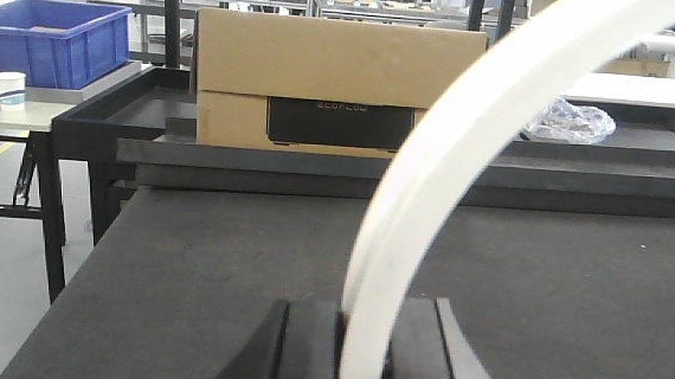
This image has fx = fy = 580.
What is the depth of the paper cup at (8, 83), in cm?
130.1
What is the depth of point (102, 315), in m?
0.641
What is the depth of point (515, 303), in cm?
72.6
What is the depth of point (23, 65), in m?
1.379
